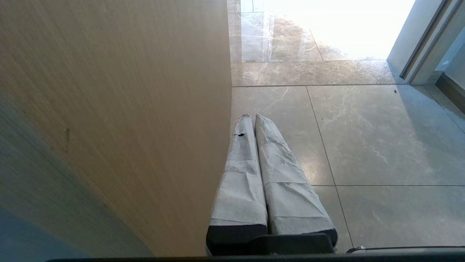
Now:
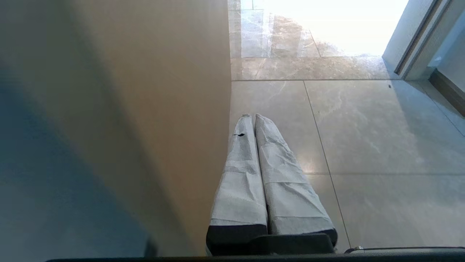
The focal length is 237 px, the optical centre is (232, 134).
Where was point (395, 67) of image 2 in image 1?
[400, 71]
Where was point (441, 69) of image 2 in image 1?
[449, 73]
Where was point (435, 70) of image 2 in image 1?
[442, 74]
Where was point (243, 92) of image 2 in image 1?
[244, 98]
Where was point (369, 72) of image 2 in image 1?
[374, 77]
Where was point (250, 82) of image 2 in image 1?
[251, 88]
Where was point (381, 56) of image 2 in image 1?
[386, 60]
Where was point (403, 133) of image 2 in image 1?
[410, 141]
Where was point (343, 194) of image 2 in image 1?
[349, 208]
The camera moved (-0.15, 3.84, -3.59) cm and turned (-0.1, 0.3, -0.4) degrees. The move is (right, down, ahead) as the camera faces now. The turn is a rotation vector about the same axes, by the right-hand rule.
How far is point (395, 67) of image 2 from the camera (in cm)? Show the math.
In image 1: (400, 71)
Lens distortion: small
Without the rotation = (400, 71) rotated by (0.1, -0.3, 0.4) degrees = (399, 72)
Disparity in y = 72 - 67 = 5 px, too small to triangulate
Depth by eye ≈ 132.7 cm
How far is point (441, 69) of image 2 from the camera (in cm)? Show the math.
In image 1: (449, 73)
Lens distortion: small
Without the rotation = (449, 73) rotated by (0.1, -0.3, 0.4) degrees = (447, 74)
Disparity in x = 447 - 441 = 6 px, too small to triangulate
Depth by eye ≈ 120.6 cm
